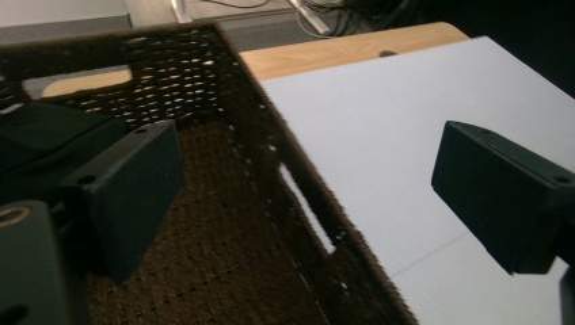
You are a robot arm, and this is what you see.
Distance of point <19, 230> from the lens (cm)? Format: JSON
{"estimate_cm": 5.5}
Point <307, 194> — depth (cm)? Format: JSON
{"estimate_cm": 20.1}
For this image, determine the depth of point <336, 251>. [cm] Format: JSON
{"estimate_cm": 18.6}
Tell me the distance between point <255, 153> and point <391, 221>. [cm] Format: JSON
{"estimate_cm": 16.1}
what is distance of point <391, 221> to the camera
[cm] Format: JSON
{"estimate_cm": 31.3}
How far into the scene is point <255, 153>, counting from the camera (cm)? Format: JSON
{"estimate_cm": 27.4}
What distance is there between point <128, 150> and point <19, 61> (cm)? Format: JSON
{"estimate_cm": 23.4}
